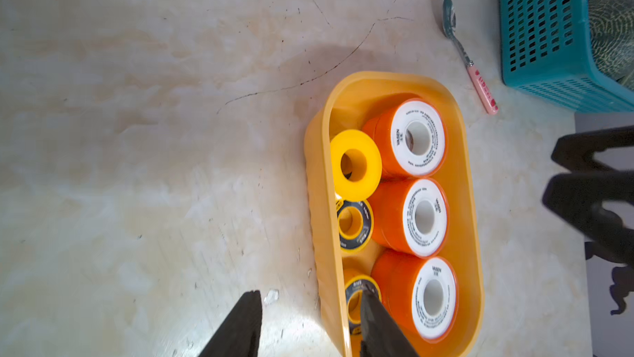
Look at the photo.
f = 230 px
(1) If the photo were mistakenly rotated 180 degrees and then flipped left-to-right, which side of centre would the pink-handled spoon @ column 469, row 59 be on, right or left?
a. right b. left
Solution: a
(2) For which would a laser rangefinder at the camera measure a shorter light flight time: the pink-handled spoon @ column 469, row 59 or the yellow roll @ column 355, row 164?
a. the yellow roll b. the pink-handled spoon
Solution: a
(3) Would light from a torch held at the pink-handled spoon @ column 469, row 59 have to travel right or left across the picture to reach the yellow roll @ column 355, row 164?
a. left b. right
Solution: a
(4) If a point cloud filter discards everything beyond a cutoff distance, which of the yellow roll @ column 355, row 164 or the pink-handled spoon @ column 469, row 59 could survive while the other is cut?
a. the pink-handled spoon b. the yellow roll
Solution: b
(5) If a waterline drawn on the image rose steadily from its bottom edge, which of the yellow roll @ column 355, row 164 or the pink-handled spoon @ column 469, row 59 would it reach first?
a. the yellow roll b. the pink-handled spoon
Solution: a
